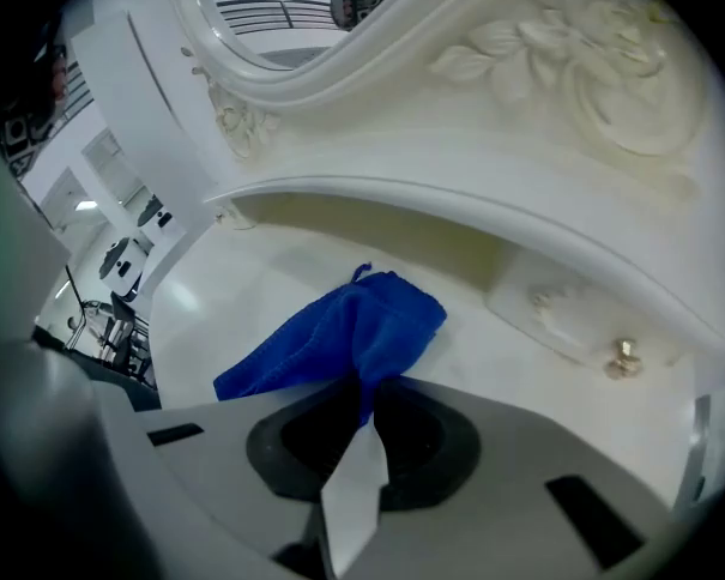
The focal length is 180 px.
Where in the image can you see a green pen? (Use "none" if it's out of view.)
none
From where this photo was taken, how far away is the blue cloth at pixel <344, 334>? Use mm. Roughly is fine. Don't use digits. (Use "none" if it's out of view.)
One hundred four millimetres
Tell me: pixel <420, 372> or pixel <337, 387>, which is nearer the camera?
Pixel <337, 387>
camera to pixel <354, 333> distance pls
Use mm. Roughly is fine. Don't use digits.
One hundred four millimetres
